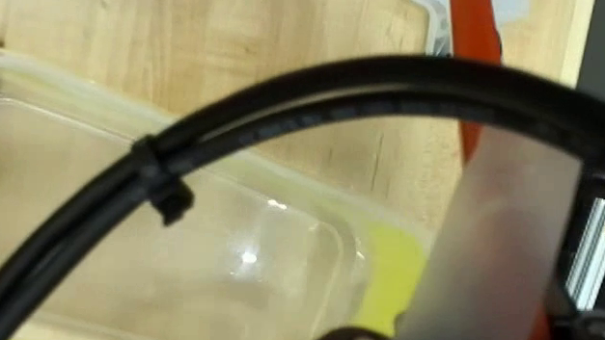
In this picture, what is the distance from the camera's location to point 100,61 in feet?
1.051

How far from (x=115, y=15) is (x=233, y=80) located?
2.33 inches

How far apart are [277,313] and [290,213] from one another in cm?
5.4

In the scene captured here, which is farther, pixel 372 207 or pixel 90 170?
pixel 372 207

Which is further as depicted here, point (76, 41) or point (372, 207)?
point (372, 207)

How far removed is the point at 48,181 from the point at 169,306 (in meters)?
0.081

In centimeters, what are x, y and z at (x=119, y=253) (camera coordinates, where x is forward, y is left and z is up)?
(33.1, 8.3, -3.9)

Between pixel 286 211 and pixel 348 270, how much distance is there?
0.052m

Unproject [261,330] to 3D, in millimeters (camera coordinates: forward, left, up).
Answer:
(369, 21, -85)

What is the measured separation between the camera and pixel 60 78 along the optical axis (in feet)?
0.936

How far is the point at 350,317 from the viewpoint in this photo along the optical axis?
1.273 feet

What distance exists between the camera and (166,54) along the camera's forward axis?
1.091 ft

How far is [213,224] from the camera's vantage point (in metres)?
0.351

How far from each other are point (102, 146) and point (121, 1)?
0.208 ft

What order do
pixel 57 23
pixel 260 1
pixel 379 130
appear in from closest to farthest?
pixel 57 23 → pixel 260 1 → pixel 379 130

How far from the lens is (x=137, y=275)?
0.337m

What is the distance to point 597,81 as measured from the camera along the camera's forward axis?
6.802 ft

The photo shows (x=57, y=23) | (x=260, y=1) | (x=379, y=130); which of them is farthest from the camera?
(x=379, y=130)

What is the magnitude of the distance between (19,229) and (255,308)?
4.68 inches

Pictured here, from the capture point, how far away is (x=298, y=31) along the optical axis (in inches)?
14.22

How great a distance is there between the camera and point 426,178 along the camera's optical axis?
0.409 meters

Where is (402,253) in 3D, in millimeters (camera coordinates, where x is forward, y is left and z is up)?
(368, -53, -44)

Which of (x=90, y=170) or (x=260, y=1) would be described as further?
(x=260, y=1)
